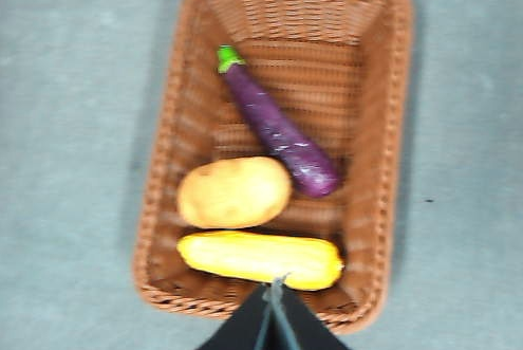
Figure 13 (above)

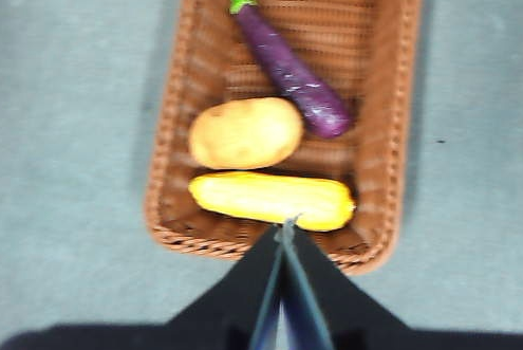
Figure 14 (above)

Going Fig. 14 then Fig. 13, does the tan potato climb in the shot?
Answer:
No.
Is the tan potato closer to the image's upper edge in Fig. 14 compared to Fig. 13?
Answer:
Yes.
